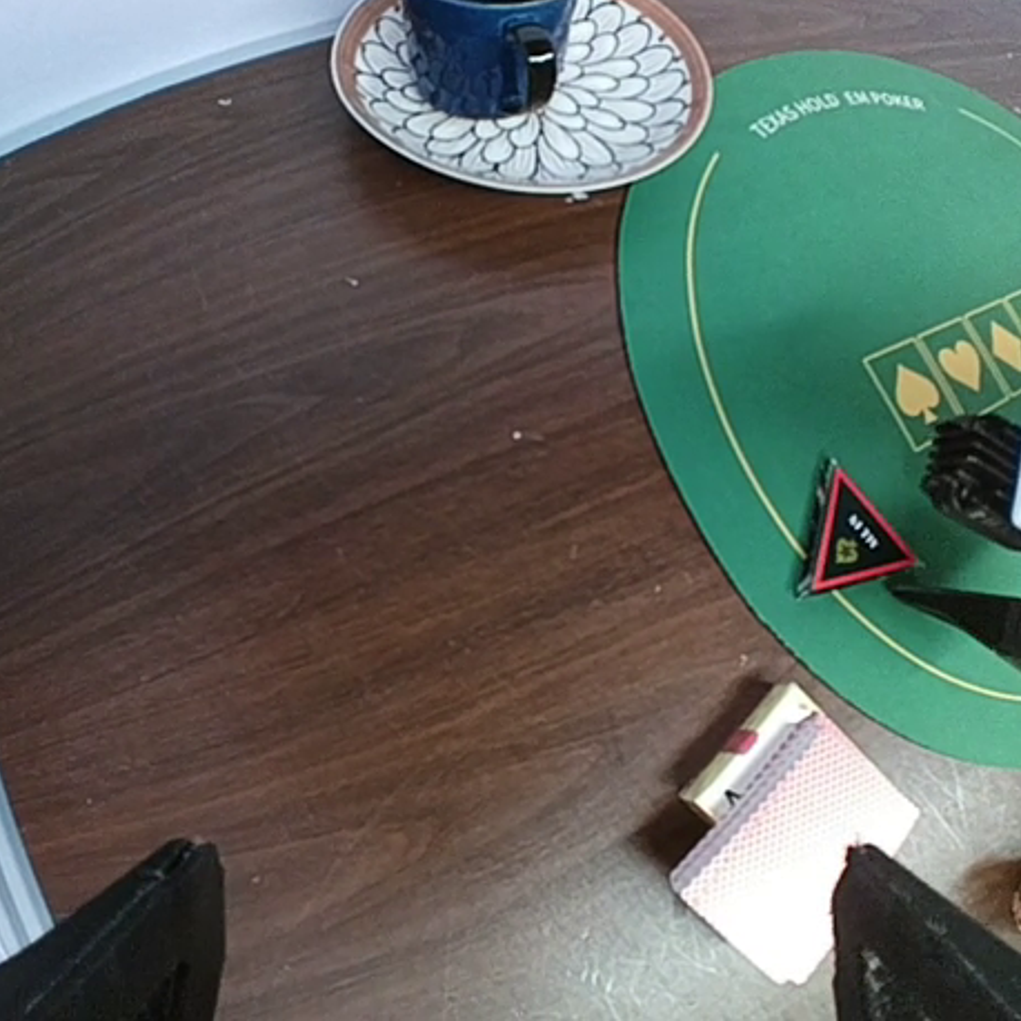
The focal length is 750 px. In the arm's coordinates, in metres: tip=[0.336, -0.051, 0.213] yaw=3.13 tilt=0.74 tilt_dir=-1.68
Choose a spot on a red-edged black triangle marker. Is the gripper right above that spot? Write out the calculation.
Red-edged black triangle marker: pixel (859, 548)
Spot straight below the gripper: (477, 793)
Gap right in the picture ≈ 0.172 m
Gap up in the picture ≈ 0.103 m
Picture right, in the arm's axes = (cos(yaw), sin(yaw)) = (cos(3.13), sin(3.13)) = (-1.000, 0.012)
Picture up, in the arm's axes = (-sin(yaw), cos(yaw)) = (-0.012, -1.000)
Move = gap right · picture right + gap up · picture up = 0.172 · (-1.000, 0.012) + 0.103 · (-0.012, -1.000) = (-0.173, -0.101) m
New position = tip + move = (0.336, -0.051) + (-0.173, -0.101) = (0.163, -0.152) m
Length of the move = √((-0.173)² + (-0.101)²) = 0.200 m
Lined up (within 0.02 m)? 0.200 ≥ 0.02, so no
